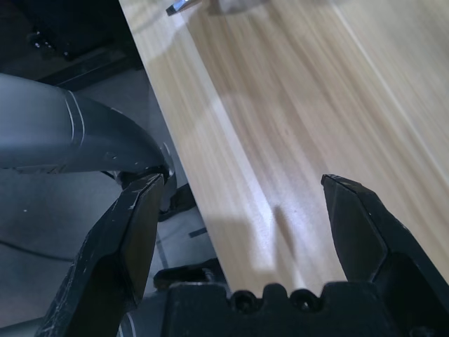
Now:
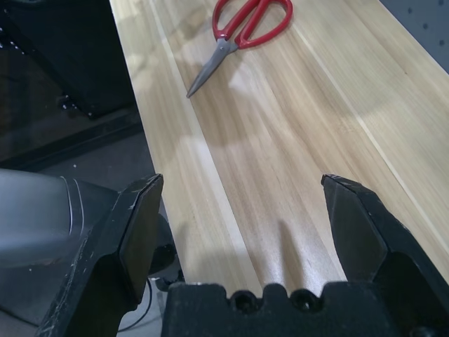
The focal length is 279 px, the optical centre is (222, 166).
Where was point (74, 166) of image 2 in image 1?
hidden
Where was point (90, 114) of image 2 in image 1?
[65, 53]
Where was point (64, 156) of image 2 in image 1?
hidden
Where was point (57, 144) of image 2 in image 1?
hidden
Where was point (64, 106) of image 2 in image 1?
[36, 44]
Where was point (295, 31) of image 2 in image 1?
out of view
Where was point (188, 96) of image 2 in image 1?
out of view
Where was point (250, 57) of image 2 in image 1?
out of view
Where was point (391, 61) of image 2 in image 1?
out of view
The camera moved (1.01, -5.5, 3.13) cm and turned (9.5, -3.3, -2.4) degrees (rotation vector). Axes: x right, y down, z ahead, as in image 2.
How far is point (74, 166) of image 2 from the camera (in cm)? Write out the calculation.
Match in image 1: hidden, so can't triangulate
Depth by eye: about 96.9 cm
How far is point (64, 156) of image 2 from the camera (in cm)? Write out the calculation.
Match in image 1: hidden, so can't triangulate
Depth by eye: about 98.7 cm
